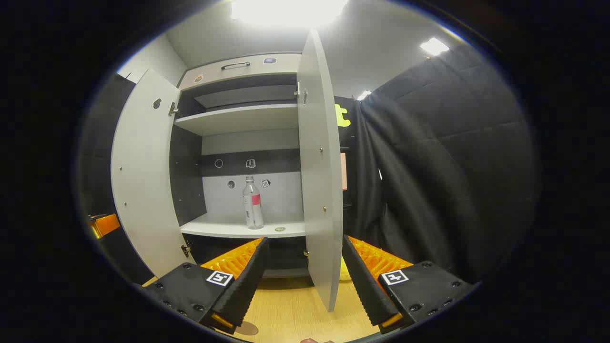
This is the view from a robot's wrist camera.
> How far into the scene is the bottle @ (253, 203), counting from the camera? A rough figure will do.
The depth is 0.46 m.
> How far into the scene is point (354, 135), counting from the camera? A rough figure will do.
The depth is 1.20 m.
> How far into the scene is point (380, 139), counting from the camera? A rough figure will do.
The depth is 1.09 m.
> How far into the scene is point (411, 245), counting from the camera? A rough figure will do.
The depth is 0.71 m.
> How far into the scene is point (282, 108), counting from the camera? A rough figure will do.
The depth is 0.42 m.
